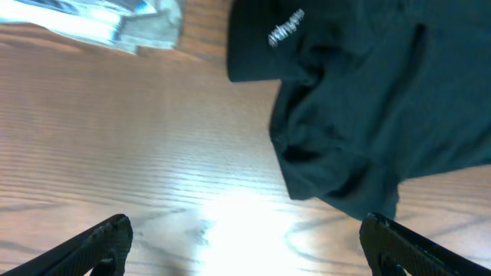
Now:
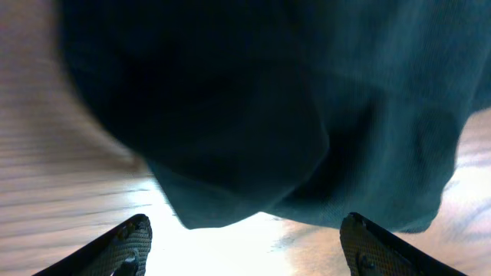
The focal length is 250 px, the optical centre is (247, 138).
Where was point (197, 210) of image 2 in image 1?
[297, 193]
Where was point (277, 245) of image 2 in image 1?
[321, 223]
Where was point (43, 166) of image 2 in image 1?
[250, 168]
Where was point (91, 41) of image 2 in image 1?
[278, 133]
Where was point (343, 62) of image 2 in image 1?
[357, 150]
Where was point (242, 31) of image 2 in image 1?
[322, 136]
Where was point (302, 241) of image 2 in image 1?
[333, 224]
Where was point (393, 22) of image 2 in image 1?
[377, 139]
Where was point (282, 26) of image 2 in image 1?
[336, 136]
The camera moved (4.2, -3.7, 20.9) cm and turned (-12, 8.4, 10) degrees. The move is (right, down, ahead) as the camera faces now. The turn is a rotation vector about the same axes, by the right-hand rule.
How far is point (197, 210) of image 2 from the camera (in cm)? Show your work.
Match in image 1: (297, 193)
Lens distortion: small
Without the rotation = (297, 193) rotated by (12, -8.4, -10) degrees = (263, 133)
Parallax in y = 133 - 210 = -77 px
Pixels from centre = 133 - 138 = -5 px
Depth = (focal length · move down - pixels from centre · move ahead) / parallax = (250 · (-3.7) - (-5) · 20.9) / (-77) = (-925 - (-104.5)) / (-77) = -820.5 / (-77) = 10.7 cm
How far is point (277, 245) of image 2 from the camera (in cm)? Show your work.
Match in image 1: (321, 223)
Lens distortion: small
Without the rotation = (321, 223) rotated by (12, -8.4, -10) degrees = (289, 156)
Parallax in y = 156 - 245 = -89 px
Pixels from centre = 156 - 138 = 18 px
Depth = (focal length · move down - pixels from centre · move ahead) / parallax = (250 · (-3.7) - 18 · 20.9) / (-89) = (-925 - 376.2) / (-89) = -1301.2 / (-89) = 14.6 cm
